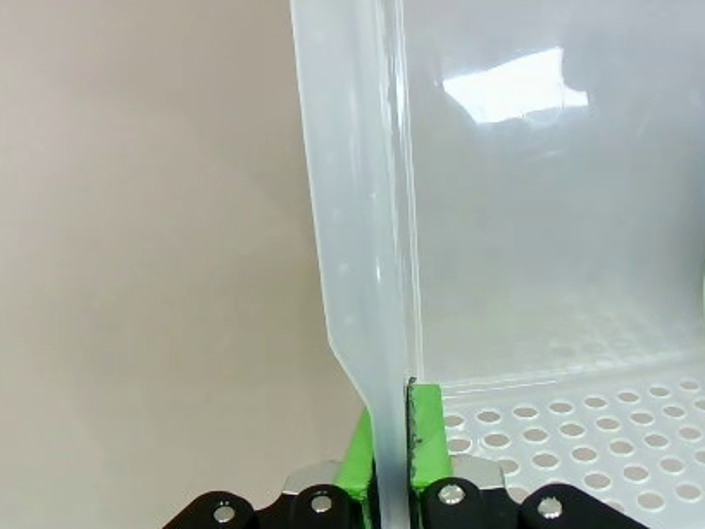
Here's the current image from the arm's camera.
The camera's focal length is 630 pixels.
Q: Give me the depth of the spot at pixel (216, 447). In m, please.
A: 0.270 m.
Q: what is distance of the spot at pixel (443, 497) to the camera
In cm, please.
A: 9.9 cm.
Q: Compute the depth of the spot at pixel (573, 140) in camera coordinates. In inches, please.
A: 7.4 in.
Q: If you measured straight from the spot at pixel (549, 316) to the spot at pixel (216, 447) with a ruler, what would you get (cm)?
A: 15.6 cm.
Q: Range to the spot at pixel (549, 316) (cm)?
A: 21.6 cm.
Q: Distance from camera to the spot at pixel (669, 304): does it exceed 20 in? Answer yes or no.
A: No.
